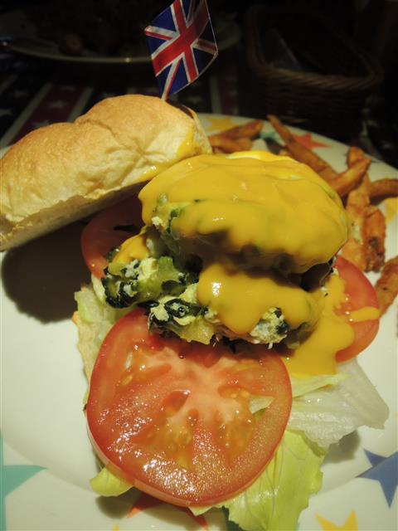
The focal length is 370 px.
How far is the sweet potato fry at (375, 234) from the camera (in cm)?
20.8
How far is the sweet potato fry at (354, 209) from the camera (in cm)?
22.5
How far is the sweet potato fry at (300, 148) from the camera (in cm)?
26.1
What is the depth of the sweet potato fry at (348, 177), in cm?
22.8
